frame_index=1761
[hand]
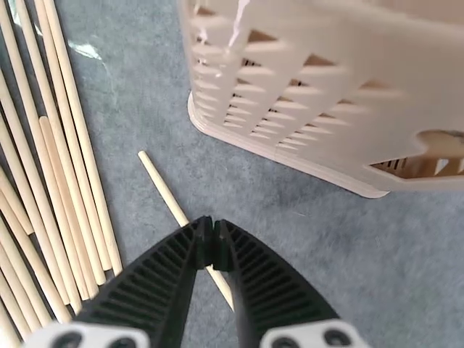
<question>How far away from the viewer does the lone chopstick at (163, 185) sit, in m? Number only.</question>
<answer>0.201</answer>
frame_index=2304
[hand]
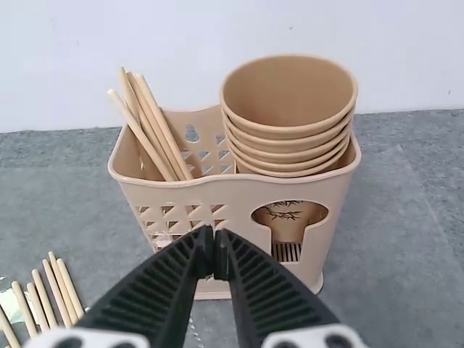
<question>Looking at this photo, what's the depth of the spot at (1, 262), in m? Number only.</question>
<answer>0.336</answer>
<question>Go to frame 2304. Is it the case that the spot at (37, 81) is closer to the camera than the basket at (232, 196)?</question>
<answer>no</answer>
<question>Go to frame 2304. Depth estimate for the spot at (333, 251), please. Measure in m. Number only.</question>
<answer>0.324</answer>
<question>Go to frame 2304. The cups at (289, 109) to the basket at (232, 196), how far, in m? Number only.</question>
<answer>0.072</answer>
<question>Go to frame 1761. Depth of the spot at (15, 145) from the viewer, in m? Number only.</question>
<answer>0.196</answer>
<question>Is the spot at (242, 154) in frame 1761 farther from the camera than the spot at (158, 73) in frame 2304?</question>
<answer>no</answer>
